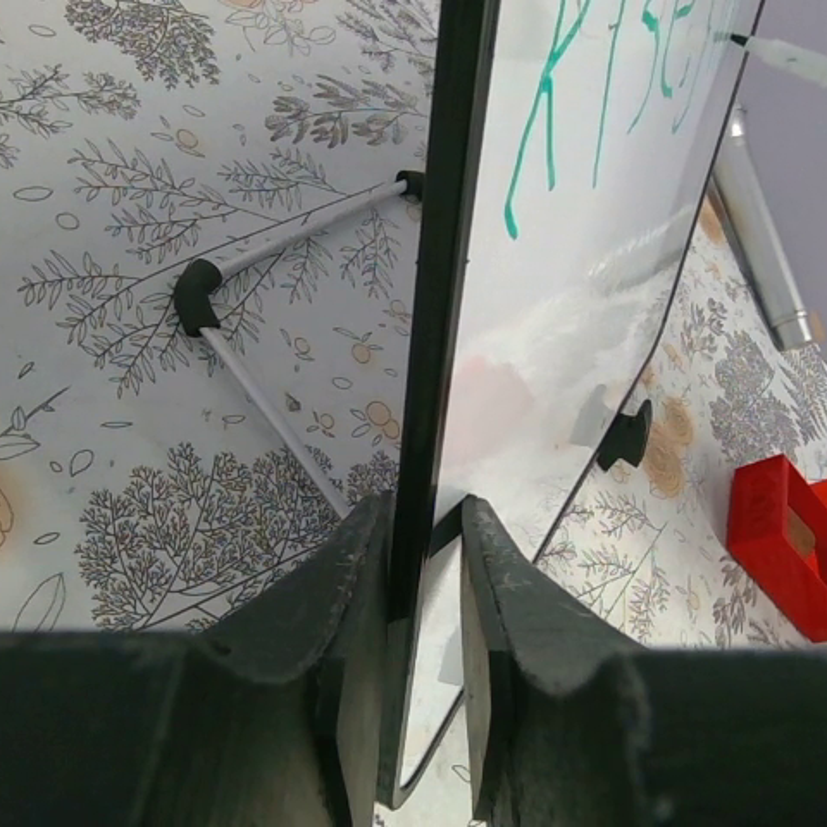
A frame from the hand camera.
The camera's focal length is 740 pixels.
If I'm looking through this camera, how far away is the whiteboard at (614,73)? Answer in a sentence.
Answer: Looking through the camera, the whiteboard at (614,73) is about 5.4 inches away.
How far left/right must the TCP travel to sit in line with the whiteboard at (614,73)? Answer in a sentence.
Answer: The left-right offset of the whiteboard at (614,73) with respect to the end effector is 1.4 inches right.
